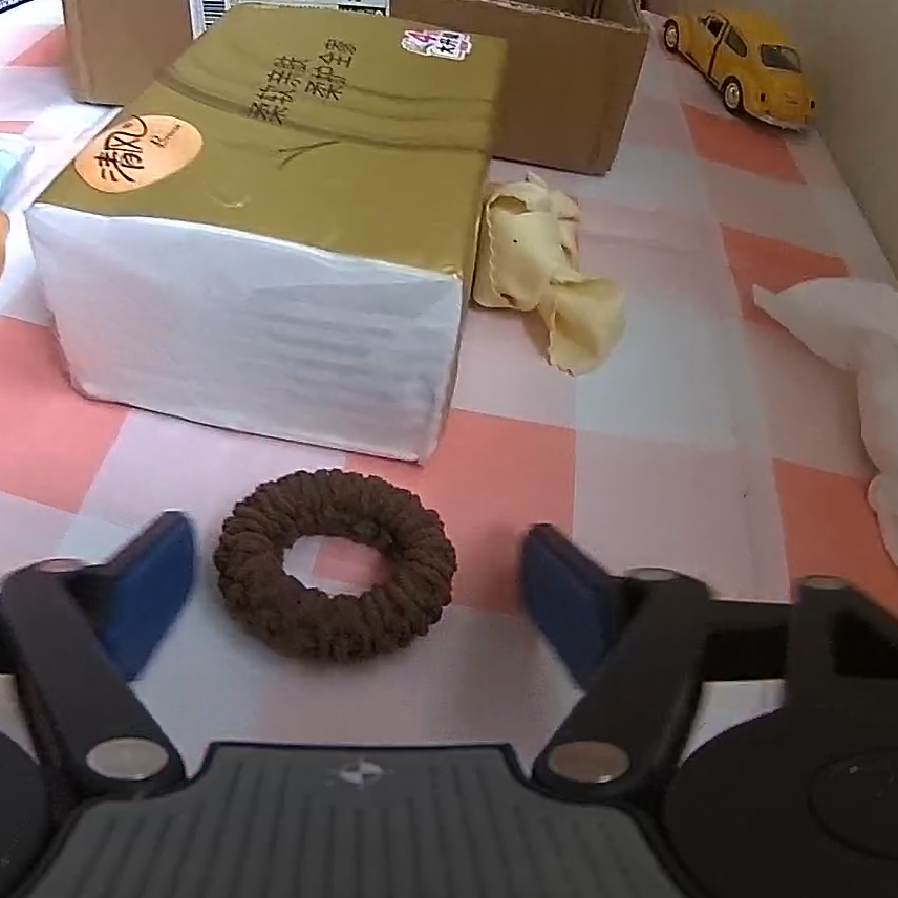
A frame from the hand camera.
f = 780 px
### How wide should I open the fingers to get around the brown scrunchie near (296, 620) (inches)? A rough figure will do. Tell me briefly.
The brown scrunchie near (296, 620) has a width of 2 inches.

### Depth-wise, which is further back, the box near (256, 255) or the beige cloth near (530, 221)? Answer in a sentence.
Between the box near (256, 255) and the beige cloth near (530, 221), the more distant from the lens is the beige cloth.

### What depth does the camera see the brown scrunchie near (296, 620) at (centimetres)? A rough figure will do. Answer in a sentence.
The estimated depth of the brown scrunchie near (296, 620) from the camera is 14 centimetres.

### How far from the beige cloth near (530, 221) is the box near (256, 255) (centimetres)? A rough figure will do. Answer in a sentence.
The direct distance between the box near (256, 255) and the beige cloth near (530, 221) works out to 9 centimetres.

